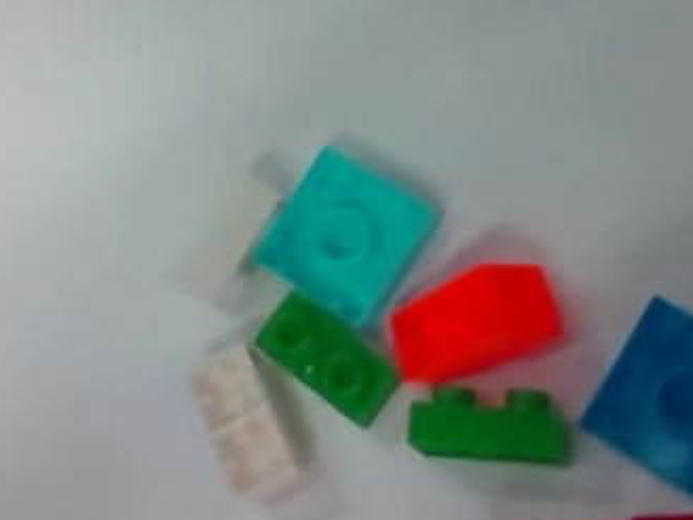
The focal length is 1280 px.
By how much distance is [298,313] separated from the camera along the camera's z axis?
0.289 metres

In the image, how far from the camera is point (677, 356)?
0.263 m

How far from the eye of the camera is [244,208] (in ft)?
0.990

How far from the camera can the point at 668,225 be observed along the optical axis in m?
0.279

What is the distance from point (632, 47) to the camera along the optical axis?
11.46 inches

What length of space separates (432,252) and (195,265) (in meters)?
0.057

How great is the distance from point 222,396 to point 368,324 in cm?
3.6

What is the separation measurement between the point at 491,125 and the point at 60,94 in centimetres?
11.6

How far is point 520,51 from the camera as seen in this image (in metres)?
0.299

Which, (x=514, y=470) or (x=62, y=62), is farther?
(x=62, y=62)

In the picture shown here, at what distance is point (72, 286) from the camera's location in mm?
318

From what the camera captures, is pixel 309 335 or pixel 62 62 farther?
pixel 62 62

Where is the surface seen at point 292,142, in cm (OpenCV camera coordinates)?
(-1.3, -2.9, 31.1)

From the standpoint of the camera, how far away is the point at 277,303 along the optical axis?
11.80 inches

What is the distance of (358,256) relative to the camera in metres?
0.287

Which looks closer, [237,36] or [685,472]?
[685,472]

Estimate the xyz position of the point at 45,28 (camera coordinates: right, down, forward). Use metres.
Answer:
(-0.081, -0.062, 0.341)

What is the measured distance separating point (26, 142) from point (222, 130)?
0.055 metres

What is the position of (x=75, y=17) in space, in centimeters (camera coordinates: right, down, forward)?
(-7.3, -6.5, 33.9)

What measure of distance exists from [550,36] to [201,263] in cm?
9.8

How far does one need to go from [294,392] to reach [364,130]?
0.064 meters
